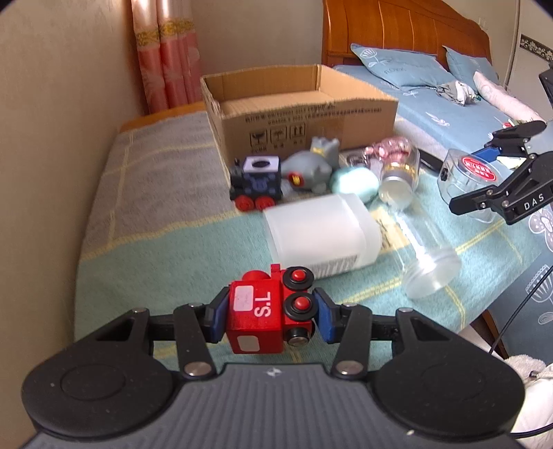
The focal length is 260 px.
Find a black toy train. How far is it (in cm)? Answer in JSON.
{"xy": [256, 178], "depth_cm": 23.5}
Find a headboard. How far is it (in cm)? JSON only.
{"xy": [392, 27], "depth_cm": 105.9}
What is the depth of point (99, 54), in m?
0.337
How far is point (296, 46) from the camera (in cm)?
122.2
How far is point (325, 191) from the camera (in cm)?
27.9
